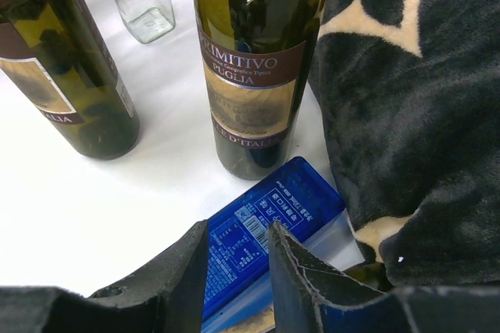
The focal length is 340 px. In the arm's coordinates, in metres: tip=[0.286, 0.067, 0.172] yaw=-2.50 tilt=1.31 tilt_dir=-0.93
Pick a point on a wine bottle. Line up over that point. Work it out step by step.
Wine bottle: at (38, 37)
Where the gripper would land: (237, 272)
Error right in the image ≈ -0.125 m
Error up in the image ≈ 0.127 m
Image right, in the arm's axes = (cos(yaw), sin(yaw)) = (cos(-2.50), sin(-2.50)) = (-0.801, -0.598)
Image up, in the arm's axes = (-sin(yaw), cos(yaw)) = (0.598, -0.801)
Move = error right · image right + error up · image up = -0.125 · (-0.801, -0.598) + 0.127 · (0.598, -0.801) = (0.176, -0.027) m
New position = tip + move = (0.286, 0.067) + (0.176, -0.027) = (0.462, 0.040) m
Distance to move = √(0.176² + (-0.027)²) = 0.178 m
Already lined up (within 0.02 m)? 0.178 ≥ 0.02, so no
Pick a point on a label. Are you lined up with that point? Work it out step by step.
Label: at (251, 78)
Where the gripper would land: (237, 272)
Error right in the image ≈ 0.007 m
Error up in the image ≈ 0.097 m
Image right, in the arm's axes = (cos(yaw), sin(yaw)) = (cos(-2.50), sin(-2.50)) = (-0.801, -0.598)
Image up, in the arm's axes = (-sin(yaw), cos(yaw)) = (0.598, -0.801)
Move = error right · image right + error up · image up = 0.007 · (-0.801, -0.598) + 0.097 · (0.598, -0.801) = (0.052, -0.082) m
New position = tip + move = (0.286, 0.067) + (0.052, -0.082) = (0.338, -0.015) m
Distance to move = √(0.052² + (-0.082)²) = 0.097 m
Lined up (within 0.02 m)? 0.097 ≥ 0.02, so no
